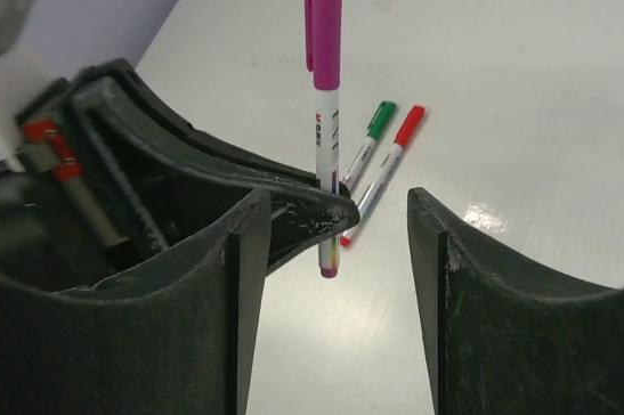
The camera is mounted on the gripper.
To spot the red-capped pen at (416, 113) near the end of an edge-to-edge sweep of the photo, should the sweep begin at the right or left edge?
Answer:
left
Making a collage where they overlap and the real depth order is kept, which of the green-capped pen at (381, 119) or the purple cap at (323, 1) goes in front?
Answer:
the purple cap
